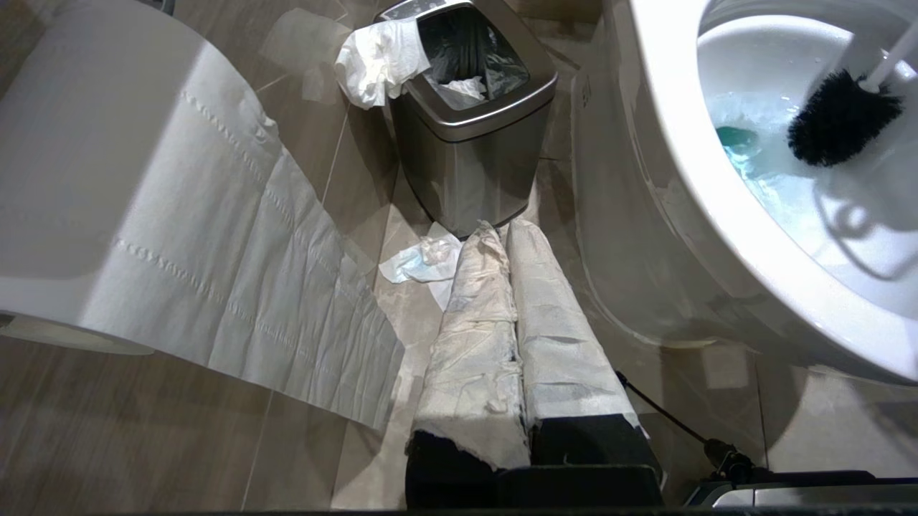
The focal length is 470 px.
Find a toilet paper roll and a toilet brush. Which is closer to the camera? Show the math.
Toilet paper roll: at (170, 249), depth ≈ 14.6 cm
Toilet brush: at (852, 108), depth ≈ 53.0 cm
Comparison: 14.6 < 53.0
Closer: toilet paper roll
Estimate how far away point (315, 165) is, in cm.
50.6
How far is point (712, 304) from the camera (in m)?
0.422
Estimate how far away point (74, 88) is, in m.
0.134
